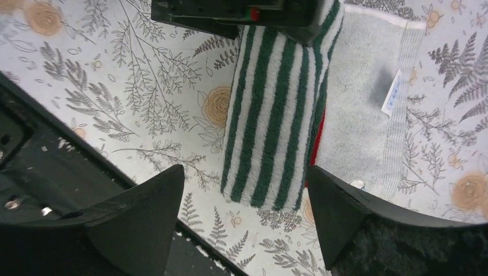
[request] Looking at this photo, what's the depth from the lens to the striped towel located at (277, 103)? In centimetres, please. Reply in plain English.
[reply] The camera is separated from the striped towel located at (277, 103) by 17.5 centimetres.
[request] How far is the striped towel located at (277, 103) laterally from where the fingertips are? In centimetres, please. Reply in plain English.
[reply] The arm's lateral step to align the jaws with the striped towel located at (277, 103) is 2.2 centimetres right.
